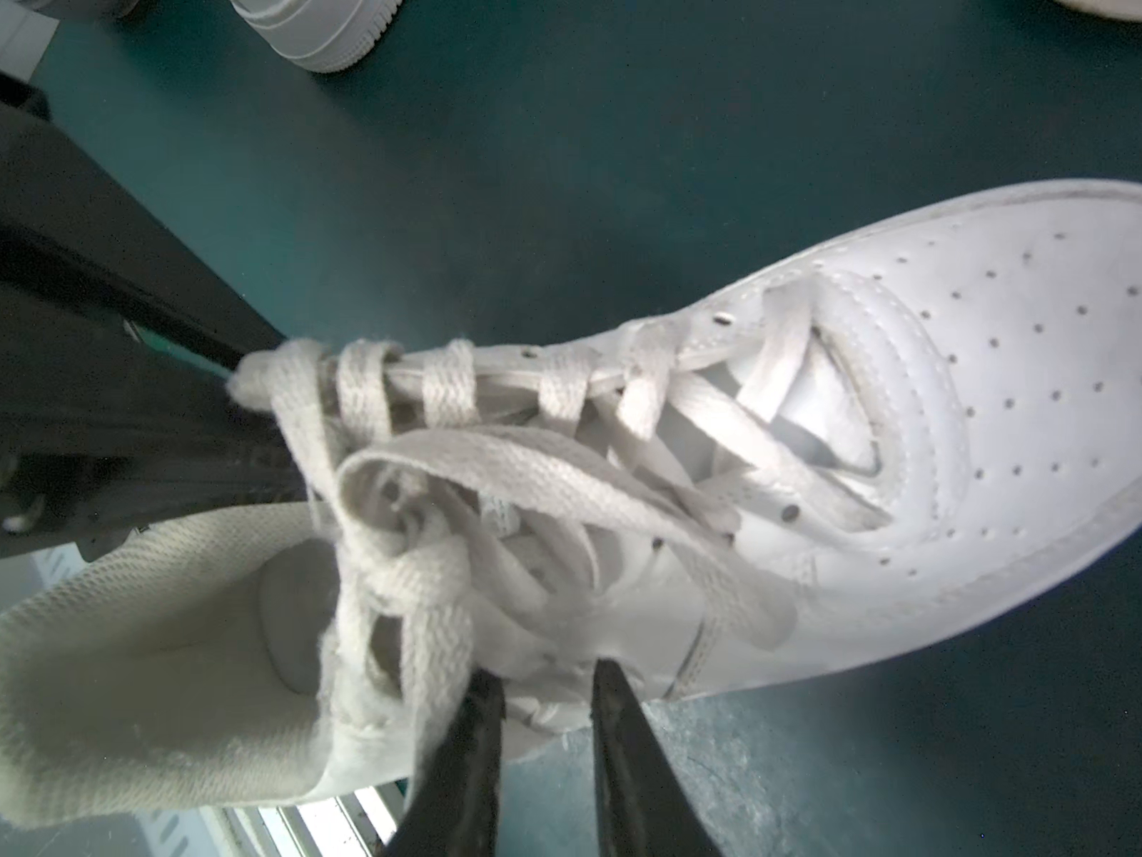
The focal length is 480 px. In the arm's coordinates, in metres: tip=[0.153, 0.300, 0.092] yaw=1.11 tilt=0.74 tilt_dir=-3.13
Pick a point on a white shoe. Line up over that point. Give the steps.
White shoe: pixel (867, 444)
Where the gripper would land: (616, 619)
Error right in the picture ≈ 0.066 m
Error up in the picture ≈ 0.047 m
Picture right, in the arm's axes = (cos(yaw), sin(yaw)) = (cos(1.11), sin(1.11)) = (0.445, 0.896)
Picture up, in the arm's axes = (-sin(yaw), cos(yaw)) = (-0.896, 0.445)
Move = error right · picture right + error up · picture up = 0.066 · (0.445, 0.896) + 0.047 · (-0.896, 0.445) = (-0.013, 0.080) m
New position = tip + move = (0.153, 0.300) + (-0.013, 0.080) = (0.140, 0.380) m
Length of the move = √((-0.013)² + 0.080²) = 0.081 m
Lined up to begin with (within 0.02 m)? 0.081 ≥ 0.02, so no
